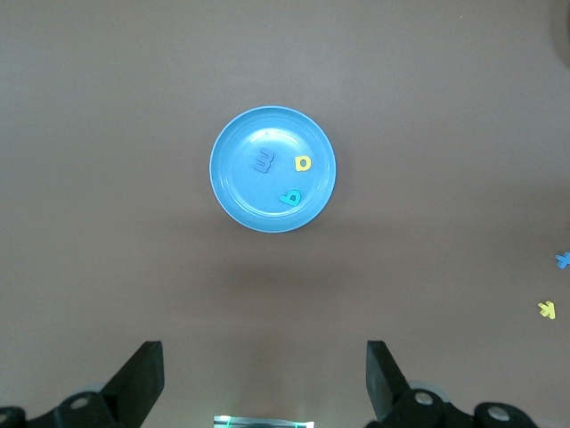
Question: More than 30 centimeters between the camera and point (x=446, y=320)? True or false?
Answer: True

